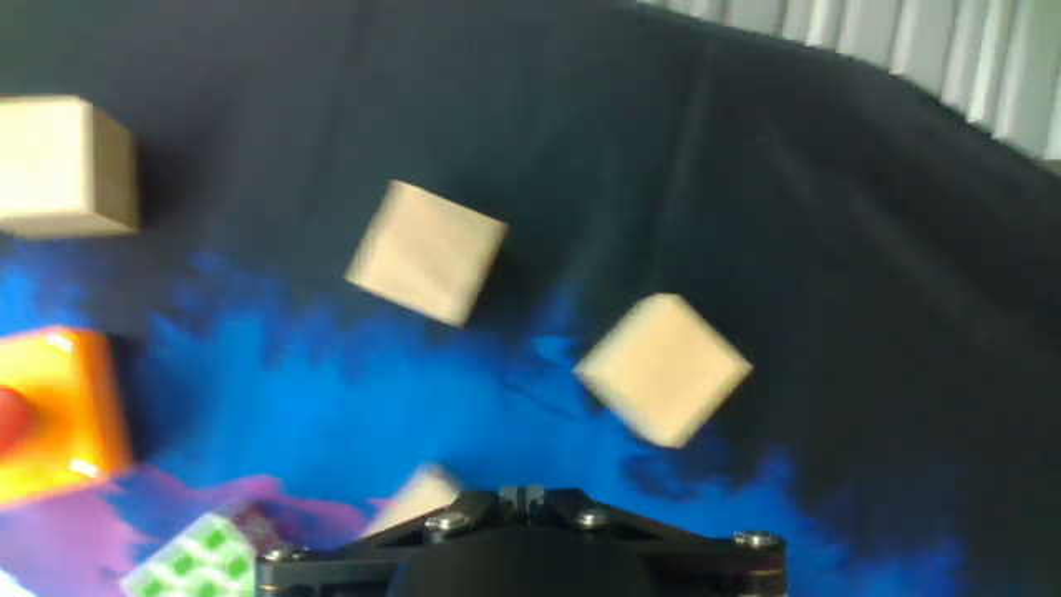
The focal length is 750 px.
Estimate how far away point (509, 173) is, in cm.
45.9
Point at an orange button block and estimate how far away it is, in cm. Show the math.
Location: (57, 367)
Edges: (34, 333), (68, 492)
Apparent span = √((68 - 34)² + (492 - 333)²) = 163 px
Actual span ≈ 7.8 cm
Distance = focal length × actual span / apparent span = 750 × 7.8 / 163 = 35.9 cm
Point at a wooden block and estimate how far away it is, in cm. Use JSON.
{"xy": [68, 156], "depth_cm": 37.6}
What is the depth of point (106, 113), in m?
0.44
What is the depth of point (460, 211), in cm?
39.5
